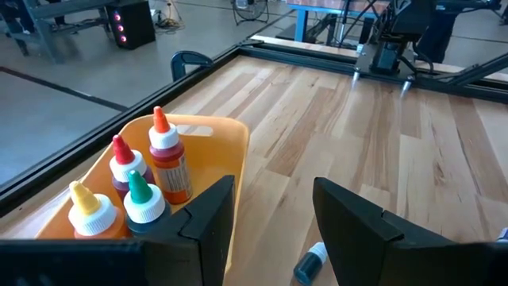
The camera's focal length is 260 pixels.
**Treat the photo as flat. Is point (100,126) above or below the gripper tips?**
Above.

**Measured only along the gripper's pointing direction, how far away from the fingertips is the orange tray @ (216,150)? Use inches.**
8.5 in.

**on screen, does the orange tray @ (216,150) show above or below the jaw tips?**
Above.

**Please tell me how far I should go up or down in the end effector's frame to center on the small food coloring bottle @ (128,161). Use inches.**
Down: 1.3 in.

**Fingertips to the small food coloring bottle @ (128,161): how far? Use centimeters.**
16.3 cm.

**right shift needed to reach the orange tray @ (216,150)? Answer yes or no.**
No.

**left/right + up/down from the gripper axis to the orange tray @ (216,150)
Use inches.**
Left: 2.5 in; down: 2.5 in.

